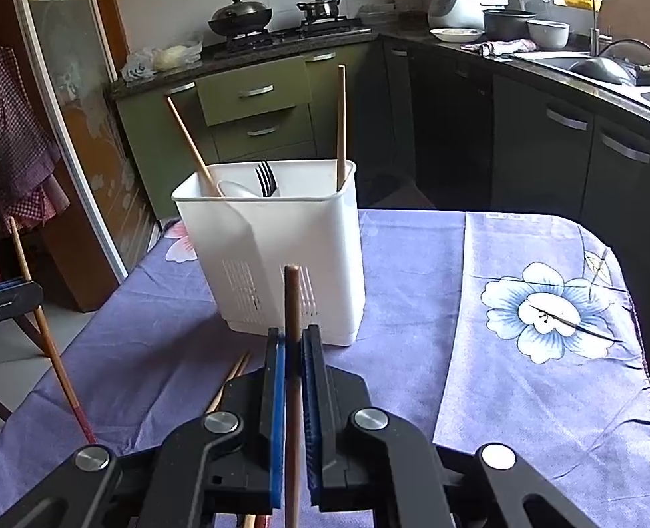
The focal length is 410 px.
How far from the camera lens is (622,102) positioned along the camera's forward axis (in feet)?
2.01

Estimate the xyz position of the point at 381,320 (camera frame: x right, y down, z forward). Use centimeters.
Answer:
(5.6, 5.5, 39.4)

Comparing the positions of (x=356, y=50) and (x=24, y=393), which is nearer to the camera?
(x=24, y=393)

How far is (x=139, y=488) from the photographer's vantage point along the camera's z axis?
67 millimetres

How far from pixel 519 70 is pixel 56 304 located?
81.65 inches

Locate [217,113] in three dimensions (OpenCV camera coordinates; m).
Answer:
(-0.458, -0.651, 1.647)

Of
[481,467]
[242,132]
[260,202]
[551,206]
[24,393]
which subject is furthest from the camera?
[242,132]

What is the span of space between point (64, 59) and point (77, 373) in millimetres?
1380

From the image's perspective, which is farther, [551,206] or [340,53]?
[340,53]

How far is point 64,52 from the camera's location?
1.17 metres

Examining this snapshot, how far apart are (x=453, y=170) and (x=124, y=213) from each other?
4.480 ft

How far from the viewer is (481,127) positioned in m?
1.18

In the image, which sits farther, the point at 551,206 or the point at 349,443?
the point at 551,206

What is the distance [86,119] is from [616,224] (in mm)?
1728

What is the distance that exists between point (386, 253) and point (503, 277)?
5.50 inches

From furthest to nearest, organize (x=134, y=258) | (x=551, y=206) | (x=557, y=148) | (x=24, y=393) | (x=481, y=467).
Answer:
(x=134, y=258), (x=24, y=393), (x=551, y=206), (x=557, y=148), (x=481, y=467)

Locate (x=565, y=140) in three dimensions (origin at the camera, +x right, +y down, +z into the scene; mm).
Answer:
(564, -275, 801)

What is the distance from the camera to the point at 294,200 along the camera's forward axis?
0.924 feet

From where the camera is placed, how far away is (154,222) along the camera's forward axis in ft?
6.68

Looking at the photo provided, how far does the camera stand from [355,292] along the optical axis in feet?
1.13

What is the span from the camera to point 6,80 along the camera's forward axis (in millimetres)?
935

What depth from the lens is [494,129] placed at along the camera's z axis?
3.601 feet

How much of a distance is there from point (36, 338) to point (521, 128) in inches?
72.08
